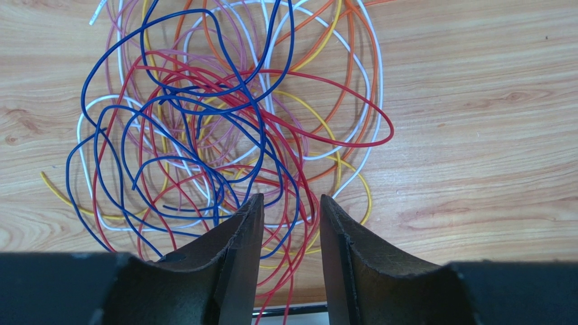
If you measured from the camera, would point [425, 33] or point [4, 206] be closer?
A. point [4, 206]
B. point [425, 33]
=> B
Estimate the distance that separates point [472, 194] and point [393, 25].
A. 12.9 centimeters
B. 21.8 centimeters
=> A
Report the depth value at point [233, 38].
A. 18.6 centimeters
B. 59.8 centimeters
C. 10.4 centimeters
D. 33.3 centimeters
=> A
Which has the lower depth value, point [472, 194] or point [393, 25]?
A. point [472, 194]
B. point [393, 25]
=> B
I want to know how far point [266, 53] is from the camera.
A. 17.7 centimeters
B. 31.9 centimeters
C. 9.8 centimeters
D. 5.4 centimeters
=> A
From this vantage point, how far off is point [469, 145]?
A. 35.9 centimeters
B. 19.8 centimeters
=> B
